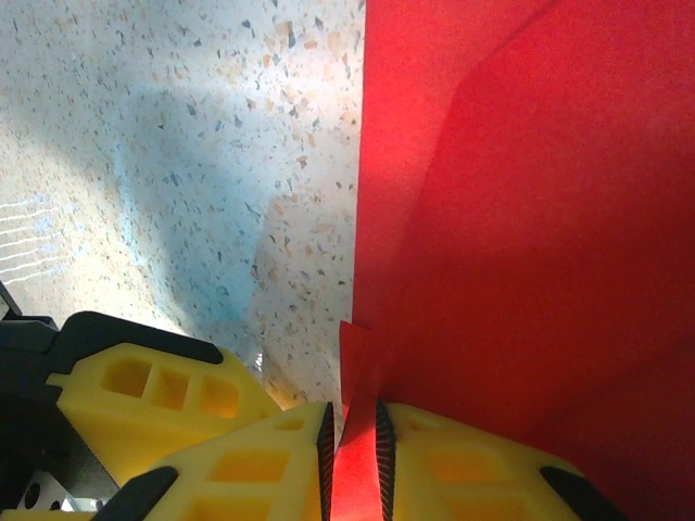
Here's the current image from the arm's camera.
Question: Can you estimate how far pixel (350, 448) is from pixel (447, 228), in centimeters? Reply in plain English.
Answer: Going straight from pixel (447, 228) to pixel (350, 448) covers 6.3 centimeters.

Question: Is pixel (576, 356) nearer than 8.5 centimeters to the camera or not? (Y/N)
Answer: Y

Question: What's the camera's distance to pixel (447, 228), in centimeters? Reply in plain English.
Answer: Pixel (447, 228) is at a depth of 7.0 centimeters.

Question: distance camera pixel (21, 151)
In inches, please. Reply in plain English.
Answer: Pixel (21, 151) appears at a camera distance of 9.9 inches.

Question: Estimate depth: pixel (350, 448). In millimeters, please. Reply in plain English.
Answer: Measured from the camera, pixel (350, 448) is 104 millimeters away.

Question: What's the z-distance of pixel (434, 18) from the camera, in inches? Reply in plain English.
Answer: The depth of pixel (434, 18) is 2.5 inches.

